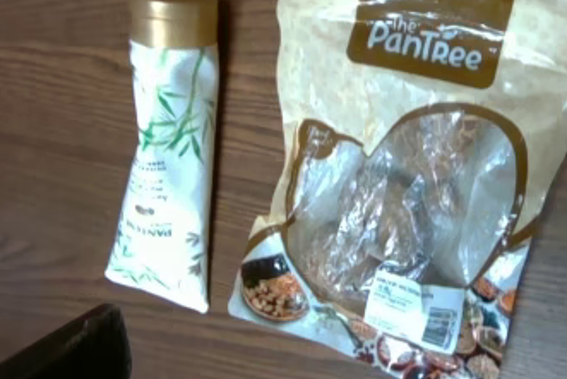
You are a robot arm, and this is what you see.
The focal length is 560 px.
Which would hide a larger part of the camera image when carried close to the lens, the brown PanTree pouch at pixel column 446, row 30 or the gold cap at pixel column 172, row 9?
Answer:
the brown PanTree pouch
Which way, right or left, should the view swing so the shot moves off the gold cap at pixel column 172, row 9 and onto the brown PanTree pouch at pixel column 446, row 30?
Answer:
right
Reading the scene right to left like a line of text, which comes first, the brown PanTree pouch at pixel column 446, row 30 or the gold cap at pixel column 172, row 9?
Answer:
the brown PanTree pouch
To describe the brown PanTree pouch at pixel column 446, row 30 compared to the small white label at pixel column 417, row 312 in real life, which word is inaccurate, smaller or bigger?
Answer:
smaller
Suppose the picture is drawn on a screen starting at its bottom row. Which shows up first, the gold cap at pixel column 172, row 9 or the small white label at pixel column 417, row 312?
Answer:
the small white label
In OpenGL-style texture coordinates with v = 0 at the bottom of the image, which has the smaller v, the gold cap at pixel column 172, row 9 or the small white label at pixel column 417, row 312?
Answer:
the small white label
